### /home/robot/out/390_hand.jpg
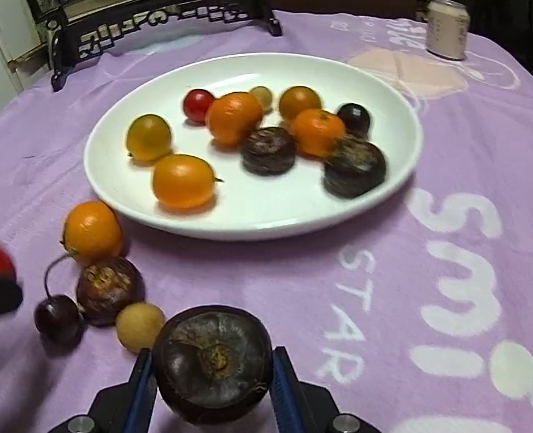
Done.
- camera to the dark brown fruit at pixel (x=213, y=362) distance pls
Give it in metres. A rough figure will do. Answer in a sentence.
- As far as I can tell, the dark brown fruit at pixel (x=213, y=362) is 0.10 m from the camera.
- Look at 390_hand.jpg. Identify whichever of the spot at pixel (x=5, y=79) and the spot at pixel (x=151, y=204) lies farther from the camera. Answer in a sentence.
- Between the spot at pixel (x=5, y=79) and the spot at pixel (x=151, y=204), the more distant from the lens is the spot at pixel (x=5, y=79).
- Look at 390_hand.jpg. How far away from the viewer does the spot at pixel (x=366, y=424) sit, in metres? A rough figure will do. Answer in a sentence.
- In camera coordinates, the spot at pixel (x=366, y=424) has a depth of 0.07 m.
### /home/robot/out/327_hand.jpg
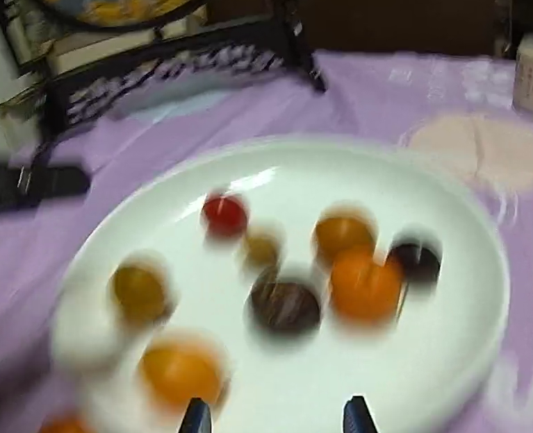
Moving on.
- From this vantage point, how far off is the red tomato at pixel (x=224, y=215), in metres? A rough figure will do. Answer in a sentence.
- The range from the camera to the red tomato at pixel (x=224, y=215) is 0.28 m.
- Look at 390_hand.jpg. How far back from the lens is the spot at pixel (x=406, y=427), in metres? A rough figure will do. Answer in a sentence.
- The range from the camera to the spot at pixel (x=406, y=427) is 0.13 m.
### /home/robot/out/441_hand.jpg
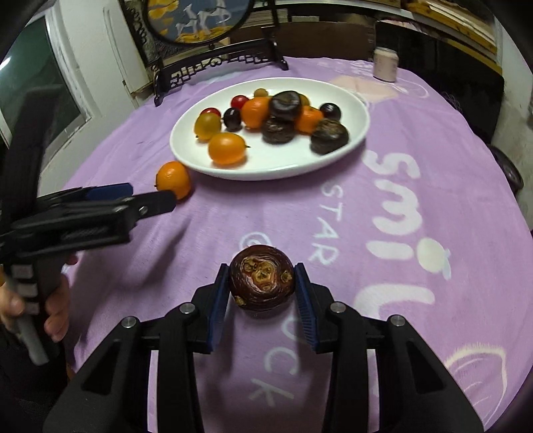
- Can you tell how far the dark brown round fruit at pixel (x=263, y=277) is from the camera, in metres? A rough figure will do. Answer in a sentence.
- The image puts the dark brown round fruit at pixel (x=263, y=277) at a depth of 0.11 m.
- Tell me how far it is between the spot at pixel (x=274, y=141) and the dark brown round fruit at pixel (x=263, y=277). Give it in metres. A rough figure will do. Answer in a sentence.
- The actual distance between the spot at pixel (x=274, y=141) and the dark brown round fruit at pixel (x=263, y=277) is close to 0.17 m.
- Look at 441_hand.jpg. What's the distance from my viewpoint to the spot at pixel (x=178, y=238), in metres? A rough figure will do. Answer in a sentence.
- In camera coordinates, the spot at pixel (x=178, y=238) has a depth of 0.18 m.
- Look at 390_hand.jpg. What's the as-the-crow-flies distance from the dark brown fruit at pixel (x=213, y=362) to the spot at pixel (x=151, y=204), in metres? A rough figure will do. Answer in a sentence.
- The segment joining the dark brown fruit at pixel (x=213, y=362) and the spot at pixel (x=151, y=204) has a length of 0.15 m.
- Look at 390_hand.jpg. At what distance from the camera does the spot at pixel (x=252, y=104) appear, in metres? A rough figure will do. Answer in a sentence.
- The distance from the camera to the spot at pixel (x=252, y=104) is 0.25 m.
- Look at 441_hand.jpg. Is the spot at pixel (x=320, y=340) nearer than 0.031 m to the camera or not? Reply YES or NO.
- NO.
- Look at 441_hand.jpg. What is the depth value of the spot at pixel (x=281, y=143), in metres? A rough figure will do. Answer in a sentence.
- The range from the camera to the spot at pixel (x=281, y=143) is 0.23 m.
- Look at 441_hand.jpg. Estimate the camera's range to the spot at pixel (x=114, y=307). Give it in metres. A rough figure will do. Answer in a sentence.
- From where the picture was taken, the spot at pixel (x=114, y=307) is about 0.14 m away.
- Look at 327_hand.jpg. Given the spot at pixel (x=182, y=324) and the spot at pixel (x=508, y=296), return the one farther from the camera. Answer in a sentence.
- Between the spot at pixel (x=182, y=324) and the spot at pixel (x=508, y=296), the more distant from the lens is the spot at pixel (x=182, y=324).
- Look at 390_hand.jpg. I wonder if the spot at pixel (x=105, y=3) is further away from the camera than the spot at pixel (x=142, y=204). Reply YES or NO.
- YES.
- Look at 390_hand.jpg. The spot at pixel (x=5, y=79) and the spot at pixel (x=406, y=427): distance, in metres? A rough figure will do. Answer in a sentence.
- The vector from the spot at pixel (x=5, y=79) to the spot at pixel (x=406, y=427) has a length of 1.66 m.
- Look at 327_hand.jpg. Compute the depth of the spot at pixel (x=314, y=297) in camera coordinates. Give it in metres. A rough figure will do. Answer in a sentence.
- The camera depth at the spot at pixel (x=314, y=297) is 0.21 m.
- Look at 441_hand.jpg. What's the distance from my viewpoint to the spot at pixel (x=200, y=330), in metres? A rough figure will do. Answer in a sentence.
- The spot at pixel (x=200, y=330) sits 0.07 m from the camera.
